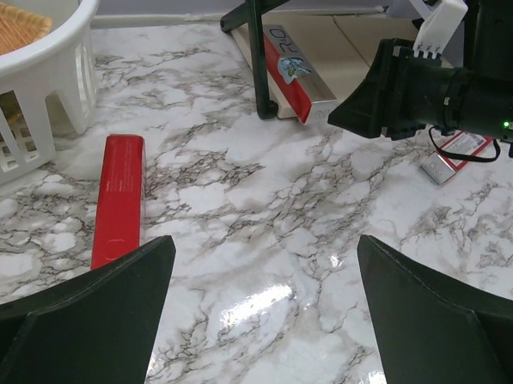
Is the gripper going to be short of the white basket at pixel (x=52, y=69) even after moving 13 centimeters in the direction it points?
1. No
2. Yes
2
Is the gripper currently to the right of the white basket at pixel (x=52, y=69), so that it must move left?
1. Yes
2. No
1
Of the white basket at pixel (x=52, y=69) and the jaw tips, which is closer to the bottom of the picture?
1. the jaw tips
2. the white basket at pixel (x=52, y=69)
1
